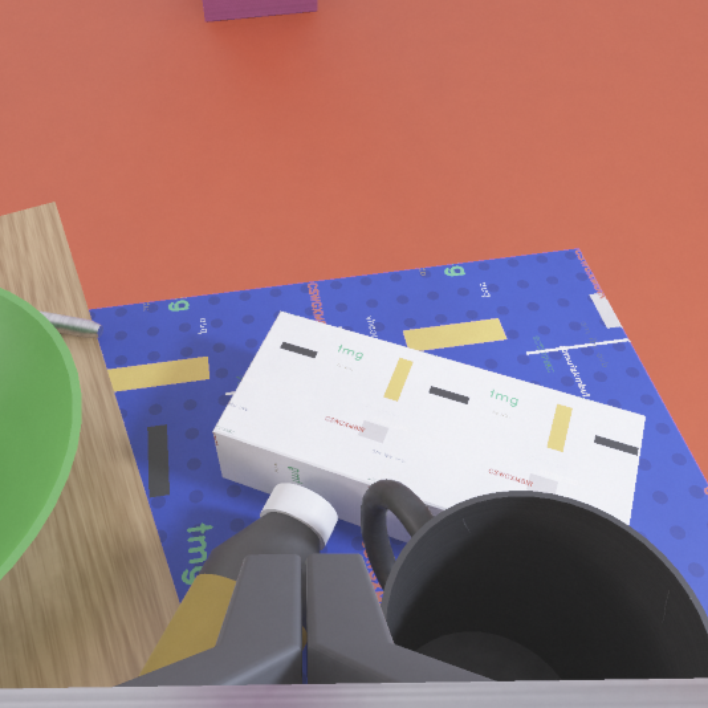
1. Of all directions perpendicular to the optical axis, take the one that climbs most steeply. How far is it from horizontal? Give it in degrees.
39°
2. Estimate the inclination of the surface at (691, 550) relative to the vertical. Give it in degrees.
90°
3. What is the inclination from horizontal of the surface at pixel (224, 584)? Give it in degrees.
18°
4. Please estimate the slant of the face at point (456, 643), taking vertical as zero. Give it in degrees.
90°
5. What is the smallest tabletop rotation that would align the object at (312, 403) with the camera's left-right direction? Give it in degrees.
20°
